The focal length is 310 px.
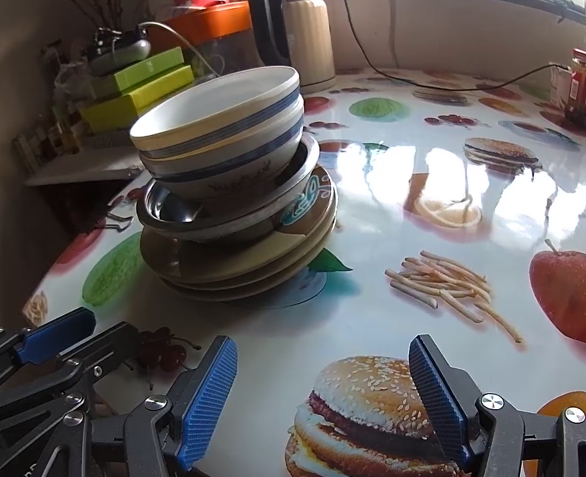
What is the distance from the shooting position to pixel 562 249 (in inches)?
6.41

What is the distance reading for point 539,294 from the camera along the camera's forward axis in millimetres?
144

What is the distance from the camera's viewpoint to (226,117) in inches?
5.37

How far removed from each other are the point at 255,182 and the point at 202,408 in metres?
0.123

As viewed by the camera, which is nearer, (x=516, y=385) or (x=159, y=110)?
(x=516, y=385)

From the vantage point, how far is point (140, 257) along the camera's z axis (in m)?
0.249

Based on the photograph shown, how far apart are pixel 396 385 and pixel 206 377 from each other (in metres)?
0.092

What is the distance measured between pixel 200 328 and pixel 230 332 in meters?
0.022

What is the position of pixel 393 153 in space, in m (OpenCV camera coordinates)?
(0.101, -0.088, 0.294)

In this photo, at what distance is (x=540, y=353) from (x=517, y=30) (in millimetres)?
682

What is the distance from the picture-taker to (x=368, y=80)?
0.529 meters

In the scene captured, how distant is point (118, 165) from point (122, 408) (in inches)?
16.89

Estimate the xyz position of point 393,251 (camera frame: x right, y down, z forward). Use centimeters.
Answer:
(6.7, 0.8, 19.7)

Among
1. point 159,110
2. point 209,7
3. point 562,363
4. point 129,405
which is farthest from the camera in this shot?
point 209,7

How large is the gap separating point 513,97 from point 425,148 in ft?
1.123

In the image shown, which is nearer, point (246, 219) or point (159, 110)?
point (246, 219)

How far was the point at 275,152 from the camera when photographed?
16.4cm

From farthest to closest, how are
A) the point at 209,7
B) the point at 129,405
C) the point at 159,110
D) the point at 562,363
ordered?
1. the point at 209,7
2. the point at 159,110
3. the point at 129,405
4. the point at 562,363

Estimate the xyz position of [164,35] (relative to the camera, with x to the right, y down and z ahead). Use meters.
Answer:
(-0.282, -0.434, 0.507)

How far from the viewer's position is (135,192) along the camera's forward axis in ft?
1.147

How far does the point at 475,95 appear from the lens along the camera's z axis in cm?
42.0

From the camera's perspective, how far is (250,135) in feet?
0.483

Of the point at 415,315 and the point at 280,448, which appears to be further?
the point at 415,315
